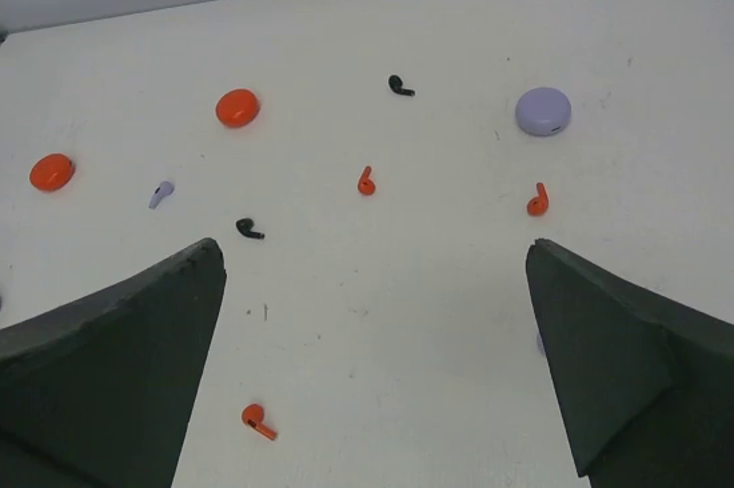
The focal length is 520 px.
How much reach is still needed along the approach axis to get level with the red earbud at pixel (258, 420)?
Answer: Roughly 31 millimetres.
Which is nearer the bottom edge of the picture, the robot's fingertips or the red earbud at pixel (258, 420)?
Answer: The red earbud at pixel (258, 420).
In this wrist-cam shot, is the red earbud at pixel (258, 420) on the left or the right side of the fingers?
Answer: Left.
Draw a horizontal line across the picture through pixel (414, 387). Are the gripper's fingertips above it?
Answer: Yes.
